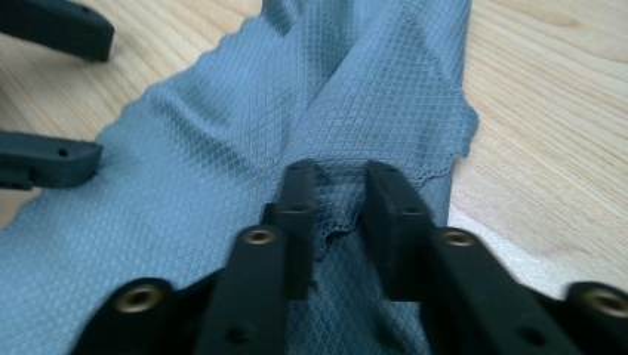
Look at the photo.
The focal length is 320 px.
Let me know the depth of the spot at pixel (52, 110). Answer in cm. Maybe 14.4 cm.
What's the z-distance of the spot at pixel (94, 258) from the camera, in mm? 100 mm, roughly.
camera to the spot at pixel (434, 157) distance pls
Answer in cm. Estimated at 10.5 cm.
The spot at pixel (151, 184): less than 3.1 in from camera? No.
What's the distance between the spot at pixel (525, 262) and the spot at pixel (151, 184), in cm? Straight line: 13.4 cm.
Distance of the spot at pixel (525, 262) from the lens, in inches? The depth is 4.2 in.
